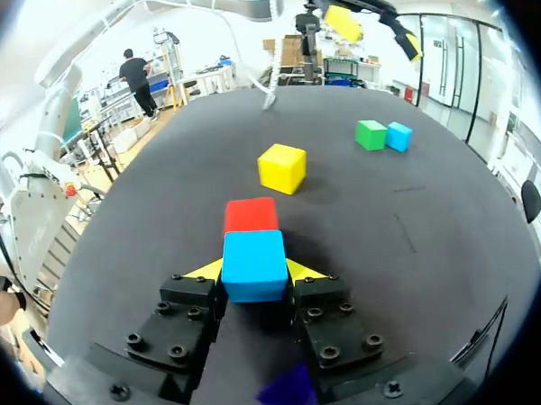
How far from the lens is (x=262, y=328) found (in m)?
0.09

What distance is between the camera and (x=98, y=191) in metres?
0.44

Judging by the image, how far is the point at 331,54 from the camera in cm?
306.5

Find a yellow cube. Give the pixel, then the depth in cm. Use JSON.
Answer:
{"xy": [282, 167], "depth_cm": 14.9}

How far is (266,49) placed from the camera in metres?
2.92

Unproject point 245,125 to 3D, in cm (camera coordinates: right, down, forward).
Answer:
(-3.9, -12.3, 28.6)

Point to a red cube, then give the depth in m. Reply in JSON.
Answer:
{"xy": [252, 213], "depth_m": 0.109}

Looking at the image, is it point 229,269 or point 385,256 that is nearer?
point 229,269

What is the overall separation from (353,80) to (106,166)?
435.3cm

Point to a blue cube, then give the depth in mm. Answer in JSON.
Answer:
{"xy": [253, 265], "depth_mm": 83}

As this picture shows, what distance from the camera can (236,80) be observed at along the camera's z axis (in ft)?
10.90

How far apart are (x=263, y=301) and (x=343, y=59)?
14.317ft

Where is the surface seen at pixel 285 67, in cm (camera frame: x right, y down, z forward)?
(31.5, -254.8, 295.4)

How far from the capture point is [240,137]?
0.840 ft

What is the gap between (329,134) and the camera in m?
0.25

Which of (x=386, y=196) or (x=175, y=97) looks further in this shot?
(x=175, y=97)

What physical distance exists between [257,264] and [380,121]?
346 millimetres

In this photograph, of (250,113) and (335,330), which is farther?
(250,113)

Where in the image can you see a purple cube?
(288, 389)

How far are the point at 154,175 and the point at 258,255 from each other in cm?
19.3

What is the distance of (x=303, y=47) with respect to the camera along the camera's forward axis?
5.768 feet
